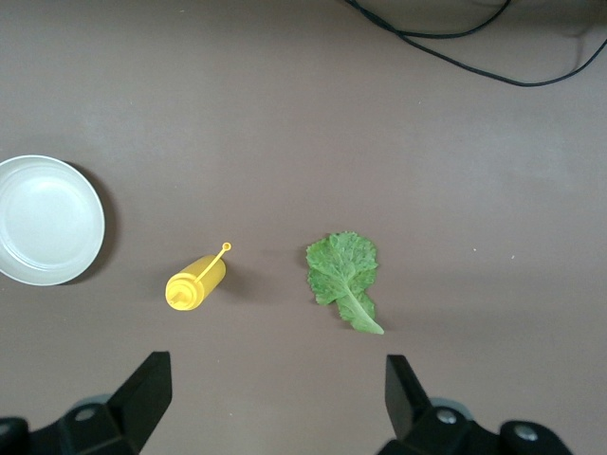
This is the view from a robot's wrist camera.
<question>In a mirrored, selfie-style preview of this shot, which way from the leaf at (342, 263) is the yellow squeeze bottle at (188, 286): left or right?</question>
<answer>right</answer>
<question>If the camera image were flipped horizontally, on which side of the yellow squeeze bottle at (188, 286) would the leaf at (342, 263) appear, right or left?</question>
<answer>left</answer>
